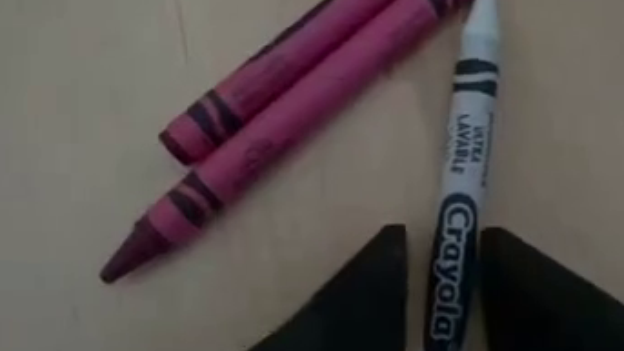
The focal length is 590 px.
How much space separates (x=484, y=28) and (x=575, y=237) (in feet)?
0.13

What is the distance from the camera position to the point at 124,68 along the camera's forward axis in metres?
0.11

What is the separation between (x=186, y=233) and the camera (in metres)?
0.10

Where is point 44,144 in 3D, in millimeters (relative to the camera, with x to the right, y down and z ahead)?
(-46, -6, 110)

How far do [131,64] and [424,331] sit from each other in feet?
0.23

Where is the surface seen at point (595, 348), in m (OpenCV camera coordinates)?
(0.031, 0.019, 0.060)

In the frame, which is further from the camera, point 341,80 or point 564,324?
point 341,80

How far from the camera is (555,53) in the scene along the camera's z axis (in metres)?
0.10

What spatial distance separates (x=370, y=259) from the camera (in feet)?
0.29

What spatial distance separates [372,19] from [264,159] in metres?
0.03

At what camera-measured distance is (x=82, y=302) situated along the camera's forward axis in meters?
0.10

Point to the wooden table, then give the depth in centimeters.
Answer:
(26, 40), 11.3 centimeters

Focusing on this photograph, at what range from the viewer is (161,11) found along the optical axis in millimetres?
111

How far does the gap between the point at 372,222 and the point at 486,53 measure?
3.5 centimetres

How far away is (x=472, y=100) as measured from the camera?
3.87 inches

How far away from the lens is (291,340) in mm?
66

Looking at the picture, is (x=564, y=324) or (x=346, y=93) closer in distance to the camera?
(x=564, y=324)

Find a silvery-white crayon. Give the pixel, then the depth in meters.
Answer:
(459,170), 0.098 meters
